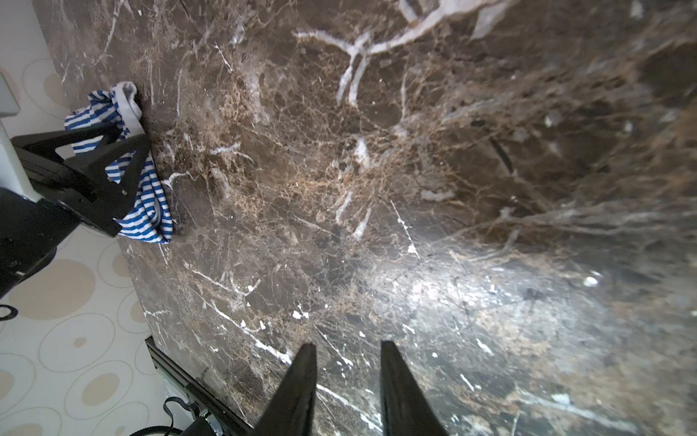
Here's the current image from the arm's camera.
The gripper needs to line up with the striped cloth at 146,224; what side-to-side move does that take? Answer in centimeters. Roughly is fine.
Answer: 25 cm to the left
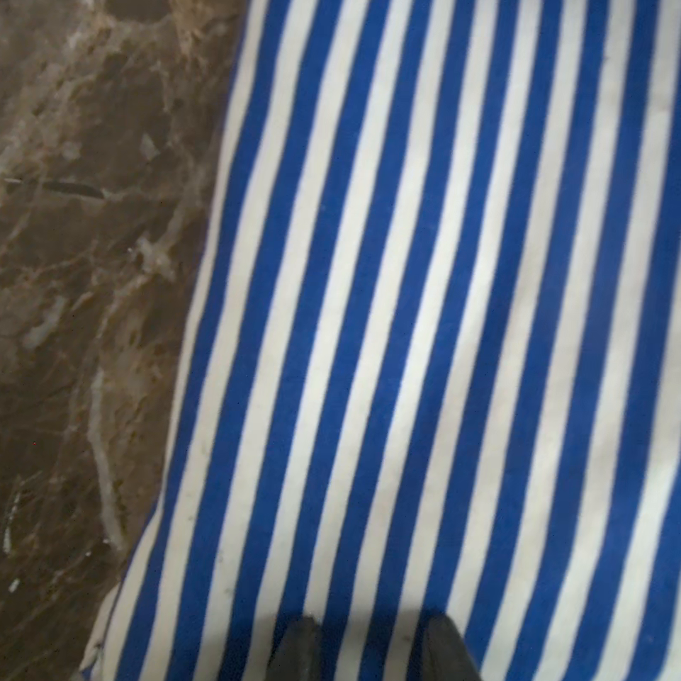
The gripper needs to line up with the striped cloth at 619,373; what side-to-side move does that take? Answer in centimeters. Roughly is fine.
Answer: 5 cm to the right
